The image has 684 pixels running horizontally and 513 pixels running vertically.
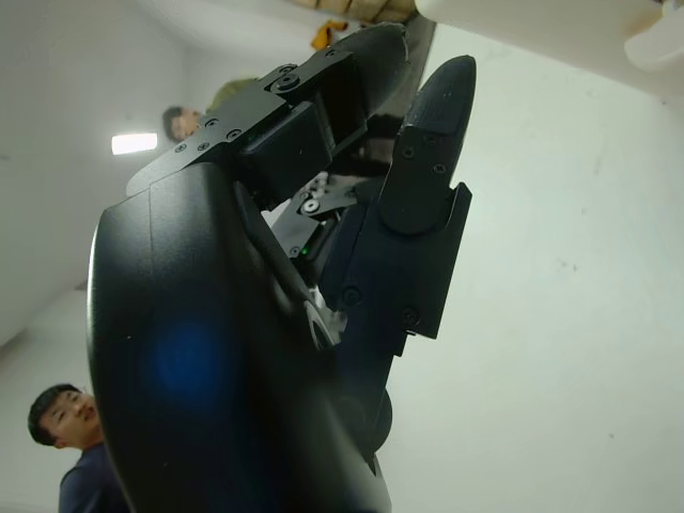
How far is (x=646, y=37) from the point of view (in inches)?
4.71
